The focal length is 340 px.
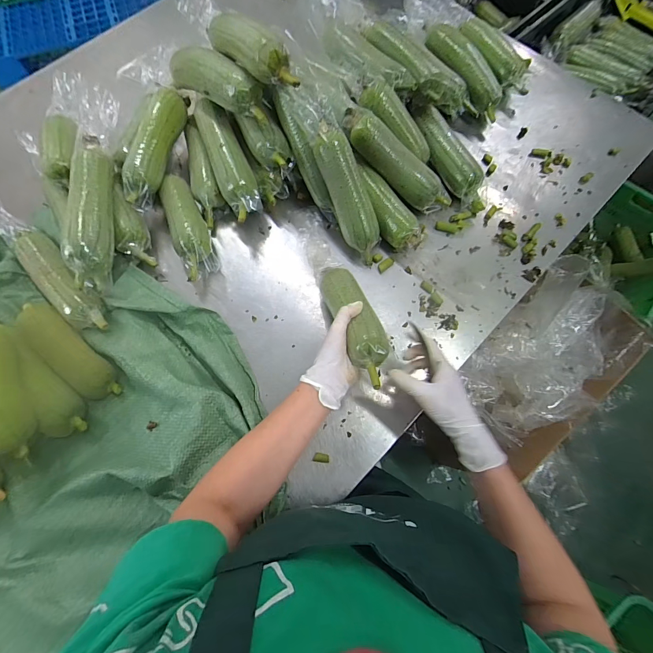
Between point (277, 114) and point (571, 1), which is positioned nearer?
point (277, 114)

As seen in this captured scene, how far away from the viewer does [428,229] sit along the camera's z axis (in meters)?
0.640

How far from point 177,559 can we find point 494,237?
652 millimetres

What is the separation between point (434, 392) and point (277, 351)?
0.874 ft

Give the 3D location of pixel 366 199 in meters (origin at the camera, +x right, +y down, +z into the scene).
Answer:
(0.067, -0.210, 0.565)

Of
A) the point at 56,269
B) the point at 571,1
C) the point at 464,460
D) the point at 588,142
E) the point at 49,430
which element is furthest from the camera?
the point at 571,1

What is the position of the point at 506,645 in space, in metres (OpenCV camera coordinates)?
(0.119, 0.211, 0.226)

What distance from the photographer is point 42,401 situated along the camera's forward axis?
1.570 feet

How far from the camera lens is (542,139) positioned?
0.693 meters

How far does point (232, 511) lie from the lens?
0.361 meters

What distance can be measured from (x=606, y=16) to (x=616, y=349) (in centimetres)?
102.5

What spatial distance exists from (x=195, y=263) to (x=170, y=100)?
30.4 cm

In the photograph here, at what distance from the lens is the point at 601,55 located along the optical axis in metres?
0.945

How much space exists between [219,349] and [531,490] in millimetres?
1092

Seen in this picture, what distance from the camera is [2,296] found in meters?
0.564

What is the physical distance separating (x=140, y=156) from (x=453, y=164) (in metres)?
0.557

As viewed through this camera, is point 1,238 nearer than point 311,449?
No

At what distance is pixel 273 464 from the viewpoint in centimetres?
39.4

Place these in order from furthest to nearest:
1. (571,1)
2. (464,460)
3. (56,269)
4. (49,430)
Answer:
(571,1) > (56,269) > (49,430) > (464,460)

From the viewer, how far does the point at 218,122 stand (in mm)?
589

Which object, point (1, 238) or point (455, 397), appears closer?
point (455, 397)

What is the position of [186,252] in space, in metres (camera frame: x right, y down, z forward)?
(-0.237, -0.126, 0.580)

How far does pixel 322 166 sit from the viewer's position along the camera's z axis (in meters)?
0.549
